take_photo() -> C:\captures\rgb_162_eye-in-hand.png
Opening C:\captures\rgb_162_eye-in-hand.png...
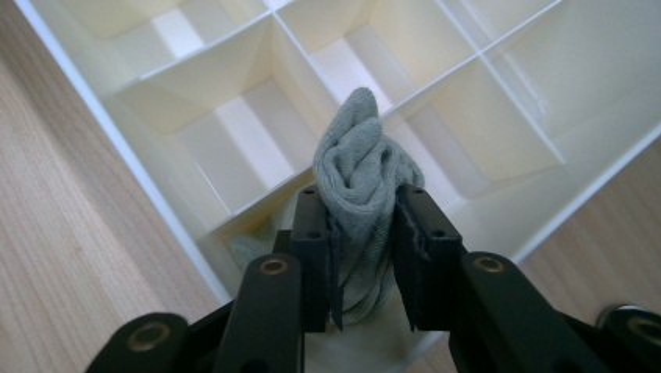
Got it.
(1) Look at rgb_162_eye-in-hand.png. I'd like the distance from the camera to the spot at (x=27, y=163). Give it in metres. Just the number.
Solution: 0.151
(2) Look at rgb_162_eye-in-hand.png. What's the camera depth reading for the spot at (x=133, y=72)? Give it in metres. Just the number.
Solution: 0.162
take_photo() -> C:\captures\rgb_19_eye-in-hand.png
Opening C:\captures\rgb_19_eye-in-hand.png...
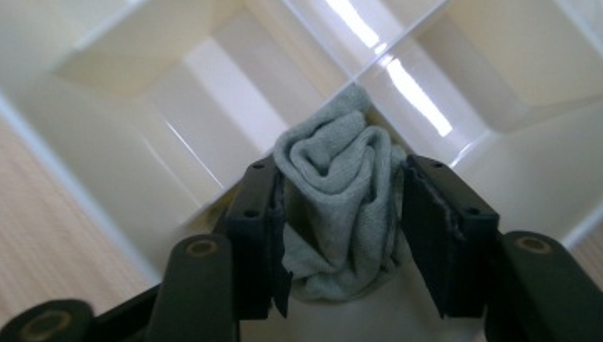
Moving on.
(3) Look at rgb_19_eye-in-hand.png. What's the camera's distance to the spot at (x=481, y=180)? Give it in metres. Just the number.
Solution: 0.143
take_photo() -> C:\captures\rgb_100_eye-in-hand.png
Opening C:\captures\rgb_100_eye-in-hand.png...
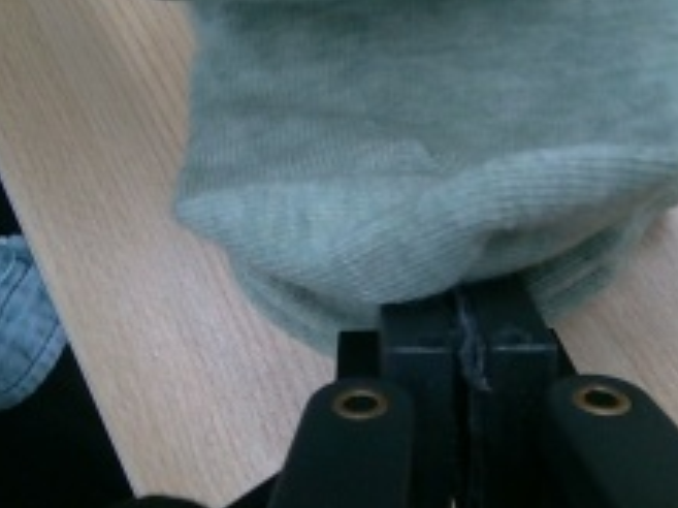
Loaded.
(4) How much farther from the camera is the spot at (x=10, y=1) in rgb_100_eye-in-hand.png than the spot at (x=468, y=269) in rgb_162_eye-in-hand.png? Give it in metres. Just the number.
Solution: 0.092
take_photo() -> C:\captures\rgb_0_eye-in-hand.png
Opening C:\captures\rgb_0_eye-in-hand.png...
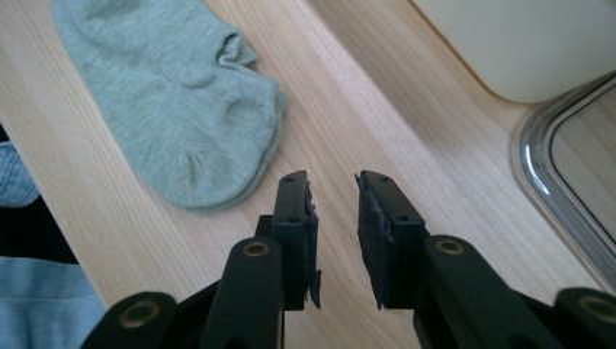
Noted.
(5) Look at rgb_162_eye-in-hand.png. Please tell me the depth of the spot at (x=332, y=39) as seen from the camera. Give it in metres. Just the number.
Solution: 0.178
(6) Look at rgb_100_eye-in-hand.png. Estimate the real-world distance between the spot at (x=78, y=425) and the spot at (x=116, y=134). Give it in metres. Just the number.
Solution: 0.127
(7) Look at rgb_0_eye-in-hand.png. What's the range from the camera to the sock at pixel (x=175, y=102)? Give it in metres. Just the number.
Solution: 0.168
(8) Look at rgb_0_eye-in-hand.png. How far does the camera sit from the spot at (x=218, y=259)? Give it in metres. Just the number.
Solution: 0.155
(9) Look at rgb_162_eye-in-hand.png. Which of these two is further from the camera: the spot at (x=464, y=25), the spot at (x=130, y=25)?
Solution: spot at (x=464, y=25)
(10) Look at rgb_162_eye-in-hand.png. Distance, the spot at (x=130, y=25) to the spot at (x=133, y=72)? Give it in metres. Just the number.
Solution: 0.024
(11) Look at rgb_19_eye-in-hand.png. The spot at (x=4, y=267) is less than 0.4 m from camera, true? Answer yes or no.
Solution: Yes
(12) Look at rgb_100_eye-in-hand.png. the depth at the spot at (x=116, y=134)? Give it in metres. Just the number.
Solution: 0.140
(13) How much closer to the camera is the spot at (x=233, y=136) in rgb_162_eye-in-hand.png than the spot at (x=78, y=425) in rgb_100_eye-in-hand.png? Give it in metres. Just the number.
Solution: 0.065
